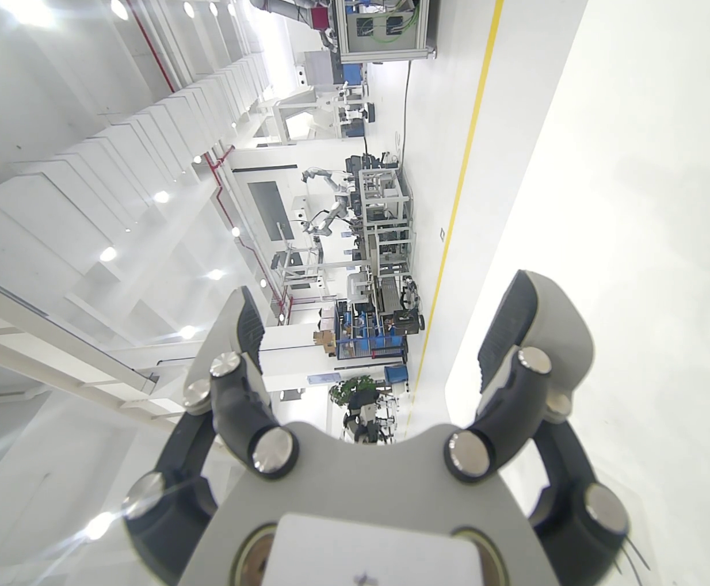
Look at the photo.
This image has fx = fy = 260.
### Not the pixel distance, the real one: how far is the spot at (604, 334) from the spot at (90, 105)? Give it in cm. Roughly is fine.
799cm.

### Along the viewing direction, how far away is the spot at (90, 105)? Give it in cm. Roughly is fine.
497cm.

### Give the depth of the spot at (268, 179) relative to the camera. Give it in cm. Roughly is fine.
833cm.

